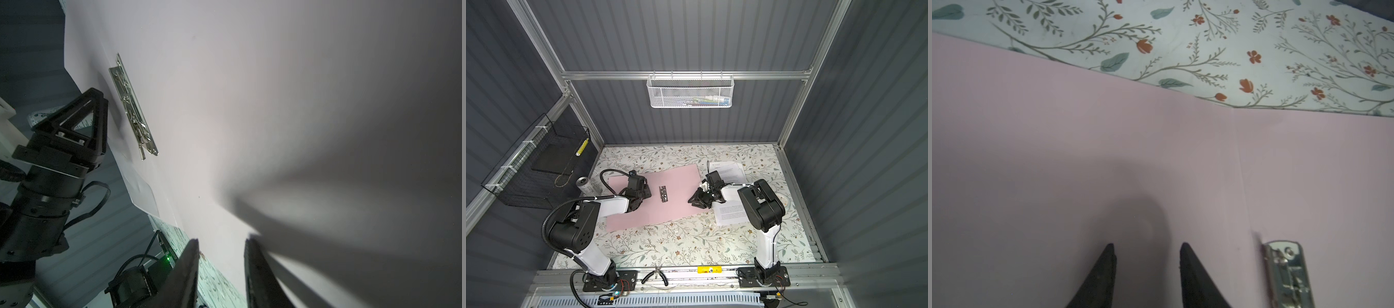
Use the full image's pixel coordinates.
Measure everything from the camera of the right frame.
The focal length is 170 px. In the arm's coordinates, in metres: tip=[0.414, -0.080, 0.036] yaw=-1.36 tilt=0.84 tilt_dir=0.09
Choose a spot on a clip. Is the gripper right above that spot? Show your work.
Clip: pixel (1287, 273)
Going straight down, the gripper lands at: (1141, 250)
Error right in the image ≈ 0.099 m
Error up in the image ≈ -0.015 m
Image right, in the arm's axes = (cos(yaw), sin(yaw)) = (cos(-1.36), sin(-1.36)) = (0.209, -0.978)
Image up, in the arm's axes = (-sin(yaw), cos(yaw)) = (0.978, 0.209)
Move = error right × image right + error up × image up = 0.099 × (0.209, -0.978) + (-0.015) × (0.978, 0.209) = (0.006, -0.100) m
New position = tip + move = (0.414, -0.080) + (0.006, -0.100) = (0.420, -0.180) m
Length of the move = √(0.006² + (-0.100)²) = 0.100 m
Lined up (within 0.02 m)? 0.100 ≥ 0.02, so no
